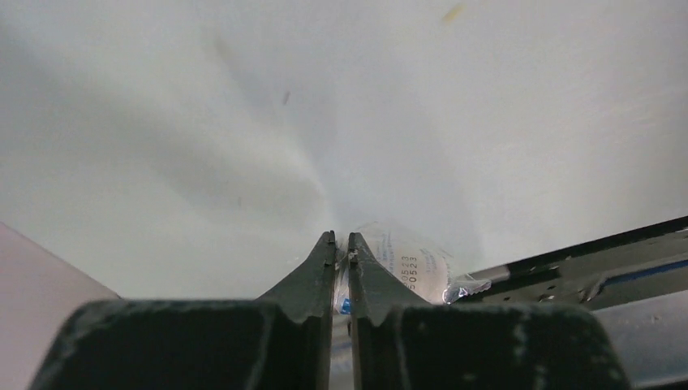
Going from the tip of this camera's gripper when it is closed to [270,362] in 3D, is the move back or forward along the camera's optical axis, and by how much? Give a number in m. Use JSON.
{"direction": "back", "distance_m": 0.111}

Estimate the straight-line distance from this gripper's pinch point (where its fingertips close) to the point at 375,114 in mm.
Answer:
72

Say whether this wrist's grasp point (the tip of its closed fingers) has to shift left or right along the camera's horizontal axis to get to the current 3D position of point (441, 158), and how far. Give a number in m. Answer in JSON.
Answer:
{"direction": "right", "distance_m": 0.058}

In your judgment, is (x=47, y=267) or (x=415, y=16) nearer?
(x=415, y=16)

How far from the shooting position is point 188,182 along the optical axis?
200 mm

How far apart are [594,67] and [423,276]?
13.9 centimetres

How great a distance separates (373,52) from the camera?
0.160 metres

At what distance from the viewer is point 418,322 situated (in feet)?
0.109

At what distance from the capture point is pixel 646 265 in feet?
1.035

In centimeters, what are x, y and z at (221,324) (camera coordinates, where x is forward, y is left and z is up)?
(3.3, 1.2, -1.2)

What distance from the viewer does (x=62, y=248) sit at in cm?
22.6

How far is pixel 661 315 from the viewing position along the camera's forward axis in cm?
39.8

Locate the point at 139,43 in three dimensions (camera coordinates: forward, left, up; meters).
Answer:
(0.147, 0.088, 0.064)

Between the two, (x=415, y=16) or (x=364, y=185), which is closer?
(x=415, y=16)

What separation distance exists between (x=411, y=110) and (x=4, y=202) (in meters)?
0.234

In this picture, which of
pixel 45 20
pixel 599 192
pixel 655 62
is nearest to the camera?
pixel 45 20

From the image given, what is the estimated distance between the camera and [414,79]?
0.562 ft

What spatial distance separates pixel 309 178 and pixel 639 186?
0.765 ft

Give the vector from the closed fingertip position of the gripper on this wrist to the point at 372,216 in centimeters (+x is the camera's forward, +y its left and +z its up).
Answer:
(8.7, -1.9, 0.5)

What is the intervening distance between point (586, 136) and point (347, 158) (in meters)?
0.145

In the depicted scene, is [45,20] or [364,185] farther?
[364,185]

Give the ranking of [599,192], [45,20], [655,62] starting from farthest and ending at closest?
1. [599,192]
2. [655,62]
3. [45,20]

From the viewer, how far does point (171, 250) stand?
239 millimetres

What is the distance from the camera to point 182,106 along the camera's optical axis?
16.8 centimetres

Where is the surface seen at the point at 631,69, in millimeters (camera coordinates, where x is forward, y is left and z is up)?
(180, -148, 65)

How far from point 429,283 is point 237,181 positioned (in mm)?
121

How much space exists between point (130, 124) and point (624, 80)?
0.257 meters
